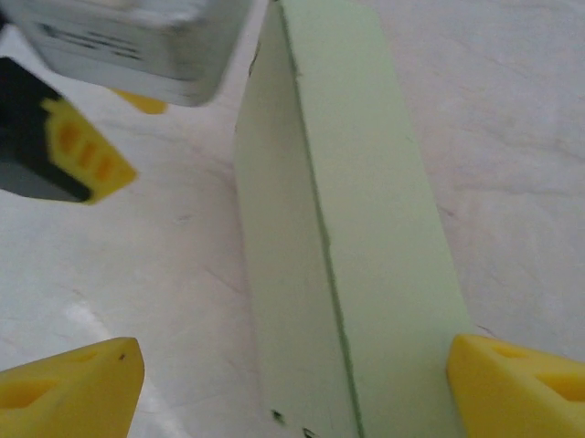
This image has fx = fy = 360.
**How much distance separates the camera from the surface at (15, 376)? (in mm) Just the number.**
72

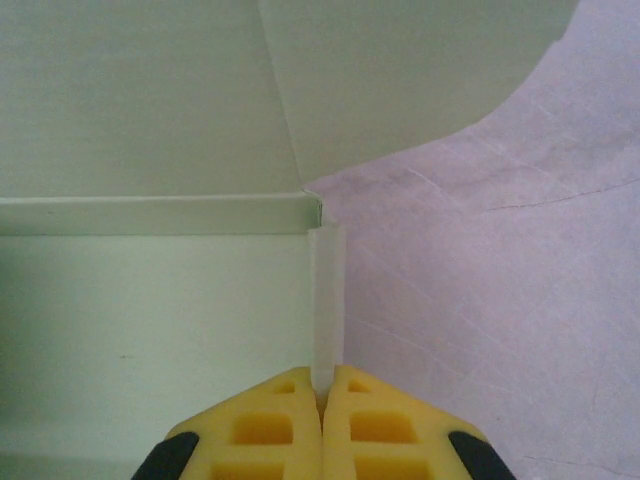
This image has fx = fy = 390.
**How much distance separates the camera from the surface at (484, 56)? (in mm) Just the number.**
133

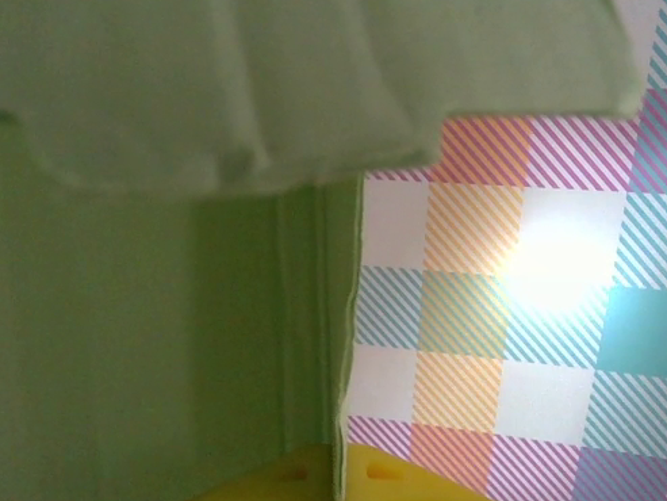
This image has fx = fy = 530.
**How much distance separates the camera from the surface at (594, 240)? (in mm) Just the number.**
492

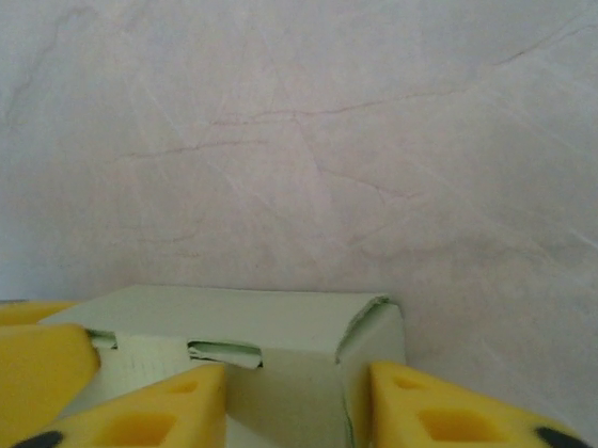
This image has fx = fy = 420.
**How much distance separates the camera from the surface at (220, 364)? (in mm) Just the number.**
92

